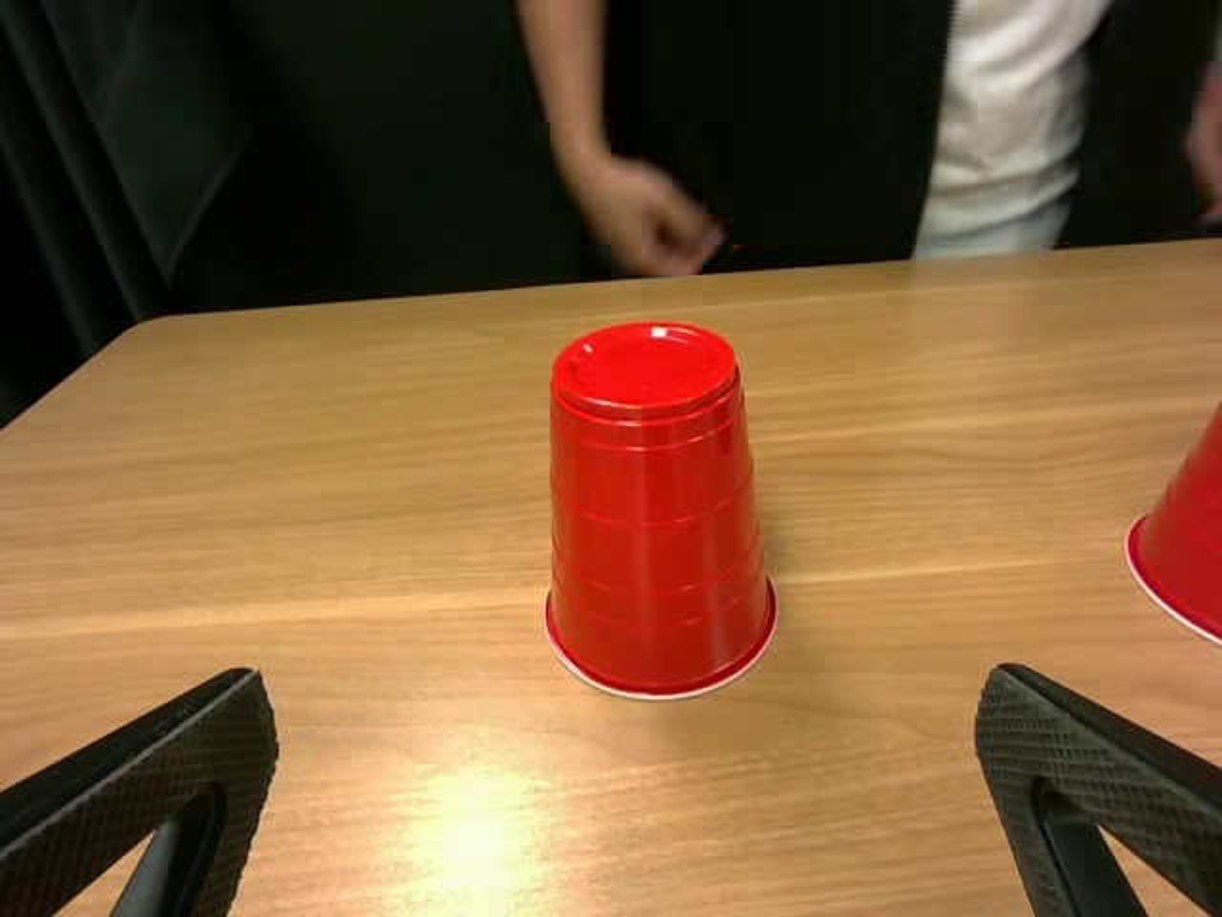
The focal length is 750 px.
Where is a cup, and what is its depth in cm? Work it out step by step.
Location: (659, 602)
Opposite edges: (661, 321), (661, 698)
Span in the image = 698 − 321 = 377 px
Real span ≈ 13.6 cm
Depth = focal length × real span / span in the image = 750 × 13.6 / 377 = 27.1 cm
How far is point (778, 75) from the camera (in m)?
0.577
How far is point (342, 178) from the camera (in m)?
0.630
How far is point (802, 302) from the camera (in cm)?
55.1
